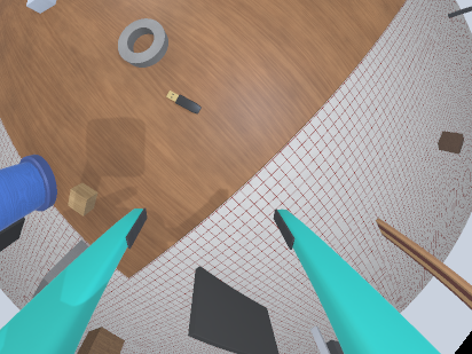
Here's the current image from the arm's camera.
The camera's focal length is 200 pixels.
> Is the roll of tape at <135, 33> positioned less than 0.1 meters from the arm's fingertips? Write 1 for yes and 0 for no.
0
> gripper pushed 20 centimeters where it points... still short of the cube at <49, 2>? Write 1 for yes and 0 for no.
0
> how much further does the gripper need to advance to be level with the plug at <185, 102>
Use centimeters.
10.2 centimeters
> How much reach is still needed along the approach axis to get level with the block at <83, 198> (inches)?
3.1 inches
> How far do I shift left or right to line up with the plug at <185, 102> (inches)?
left by 1.1 inches
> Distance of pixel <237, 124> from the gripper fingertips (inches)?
4.9 inches
